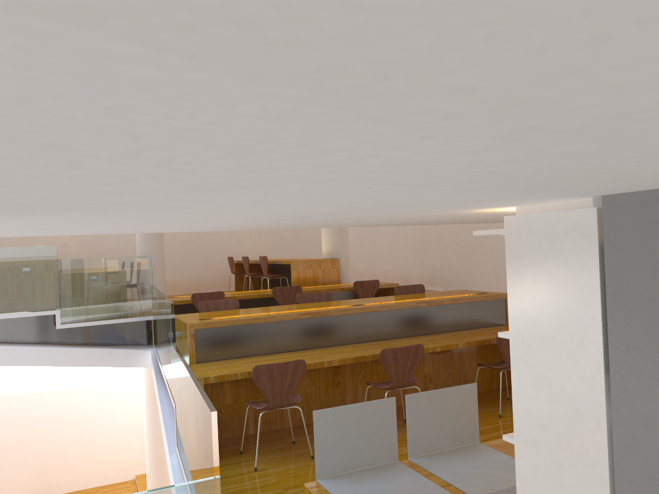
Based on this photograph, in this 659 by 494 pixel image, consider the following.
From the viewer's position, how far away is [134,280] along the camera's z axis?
7.21 meters

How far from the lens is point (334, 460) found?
278 cm

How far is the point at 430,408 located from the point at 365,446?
1.35ft

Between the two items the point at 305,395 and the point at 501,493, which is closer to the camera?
the point at 501,493

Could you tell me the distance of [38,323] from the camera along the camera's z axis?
689cm

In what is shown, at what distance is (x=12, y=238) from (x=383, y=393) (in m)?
7.83

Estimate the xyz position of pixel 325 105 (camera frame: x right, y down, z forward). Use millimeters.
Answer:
(-3, -102, 409)

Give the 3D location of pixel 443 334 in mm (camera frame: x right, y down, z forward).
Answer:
(1058, 807, 5284)

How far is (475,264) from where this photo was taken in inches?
329

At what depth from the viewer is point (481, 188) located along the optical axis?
110 centimetres

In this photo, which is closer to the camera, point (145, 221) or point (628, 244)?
point (628, 244)

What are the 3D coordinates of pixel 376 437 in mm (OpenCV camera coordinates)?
(238, 958, 2876)

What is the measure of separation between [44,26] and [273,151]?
35cm

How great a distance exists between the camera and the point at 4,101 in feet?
1.19

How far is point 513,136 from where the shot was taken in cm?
57

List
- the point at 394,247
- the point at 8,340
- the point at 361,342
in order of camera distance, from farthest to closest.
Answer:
1. the point at 394,247
2. the point at 8,340
3. the point at 361,342

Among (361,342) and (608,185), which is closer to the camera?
(608,185)

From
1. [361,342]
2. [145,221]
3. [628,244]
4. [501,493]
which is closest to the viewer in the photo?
[628,244]

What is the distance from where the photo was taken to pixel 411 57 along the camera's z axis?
1.03ft

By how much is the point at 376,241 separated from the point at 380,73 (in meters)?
10.7

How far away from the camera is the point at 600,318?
1470 mm

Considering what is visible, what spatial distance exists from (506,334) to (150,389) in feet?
26.9

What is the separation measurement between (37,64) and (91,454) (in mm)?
11537
